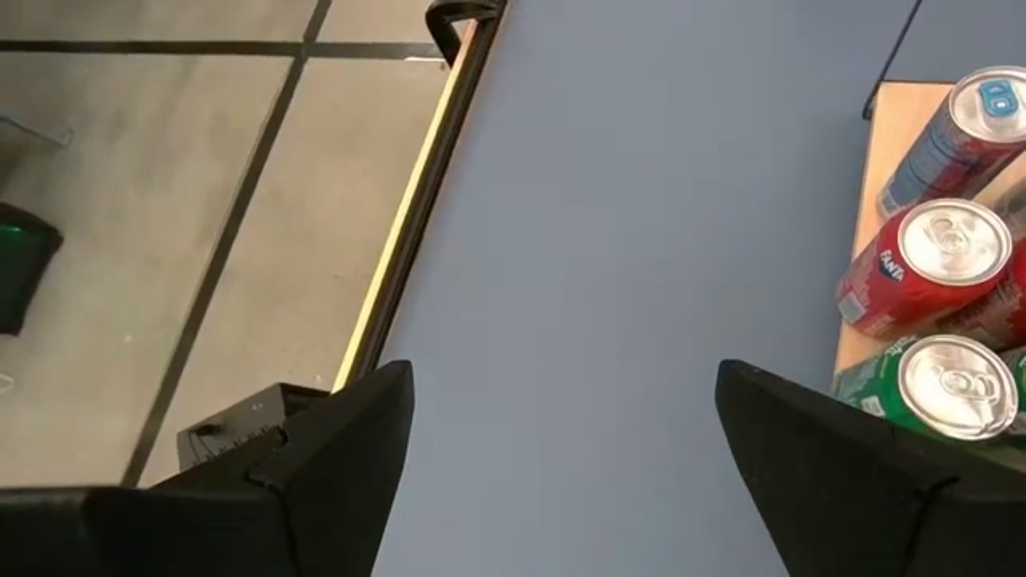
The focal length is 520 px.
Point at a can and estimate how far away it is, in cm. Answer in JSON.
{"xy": [927, 266], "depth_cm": 30.2}
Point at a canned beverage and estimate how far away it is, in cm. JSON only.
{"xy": [970, 141], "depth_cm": 30.6}
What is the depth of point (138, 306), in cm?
181.1
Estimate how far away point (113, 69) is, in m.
2.287
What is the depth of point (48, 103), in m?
2.342
